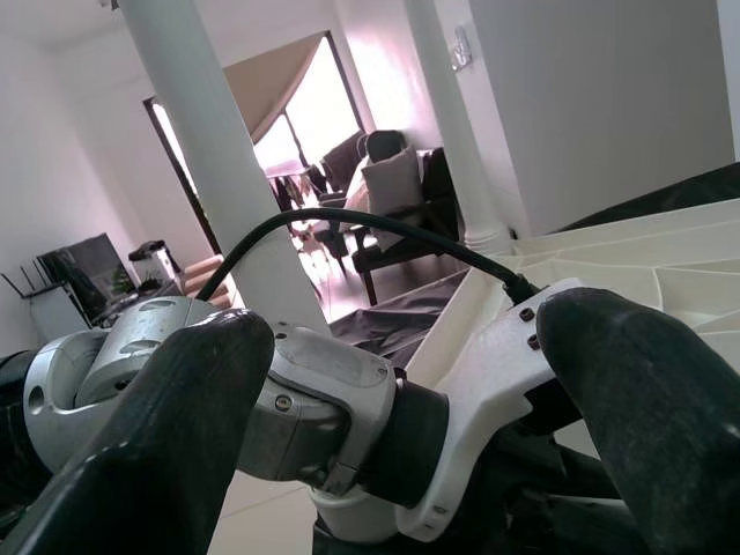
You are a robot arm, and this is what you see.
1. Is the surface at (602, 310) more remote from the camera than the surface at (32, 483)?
Nope.
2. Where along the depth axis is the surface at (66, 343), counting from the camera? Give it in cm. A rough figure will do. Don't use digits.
Twenty centimetres.
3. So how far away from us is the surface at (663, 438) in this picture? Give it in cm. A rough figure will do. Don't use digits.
Six centimetres.
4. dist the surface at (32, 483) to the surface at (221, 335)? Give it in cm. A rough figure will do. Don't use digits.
Sixteen centimetres.
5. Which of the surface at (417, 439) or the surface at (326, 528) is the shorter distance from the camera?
The surface at (417, 439).
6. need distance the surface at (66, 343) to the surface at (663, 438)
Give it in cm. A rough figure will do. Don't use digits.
Twenty-one centimetres.
